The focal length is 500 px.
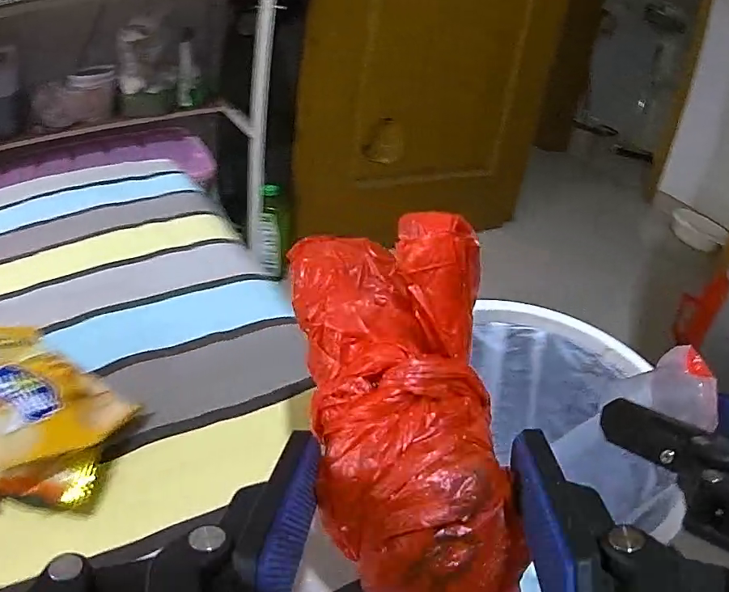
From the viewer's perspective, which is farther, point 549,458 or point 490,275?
point 490,275

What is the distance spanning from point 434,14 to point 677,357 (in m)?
1.121

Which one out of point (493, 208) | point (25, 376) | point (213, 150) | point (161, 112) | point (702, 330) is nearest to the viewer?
point (25, 376)

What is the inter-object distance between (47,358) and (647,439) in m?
0.267

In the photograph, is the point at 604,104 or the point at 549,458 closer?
the point at 549,458

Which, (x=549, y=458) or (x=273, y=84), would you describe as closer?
(x=549, y=458)

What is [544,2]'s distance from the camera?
3.895ft

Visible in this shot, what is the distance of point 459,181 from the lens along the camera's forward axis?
55.41 inches

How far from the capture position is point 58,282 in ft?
0.939

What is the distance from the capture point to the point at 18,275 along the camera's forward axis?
0.288m

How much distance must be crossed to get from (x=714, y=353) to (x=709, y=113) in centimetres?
191.0

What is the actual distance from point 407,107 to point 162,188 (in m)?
0.890

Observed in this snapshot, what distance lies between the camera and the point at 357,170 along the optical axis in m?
1.207

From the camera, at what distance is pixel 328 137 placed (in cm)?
111.6

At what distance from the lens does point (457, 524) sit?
95mm

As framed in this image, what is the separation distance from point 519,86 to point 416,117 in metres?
0.382

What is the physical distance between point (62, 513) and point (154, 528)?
43mm

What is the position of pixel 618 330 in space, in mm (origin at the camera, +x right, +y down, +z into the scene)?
(686, 91, 1224)

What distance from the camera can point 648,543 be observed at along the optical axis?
0.217 feet

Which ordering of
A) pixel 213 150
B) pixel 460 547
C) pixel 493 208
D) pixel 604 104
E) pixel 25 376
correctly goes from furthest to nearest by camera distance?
pixel 604 104
pixel 493 208
pixel 213 150
pixel 25 376
pixel 460 547

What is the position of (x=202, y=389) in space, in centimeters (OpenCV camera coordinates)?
(-7.9, 4.5, 23.1)

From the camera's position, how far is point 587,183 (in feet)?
7.344

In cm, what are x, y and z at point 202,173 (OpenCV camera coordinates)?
(-32.8, -24.6, 94.6)
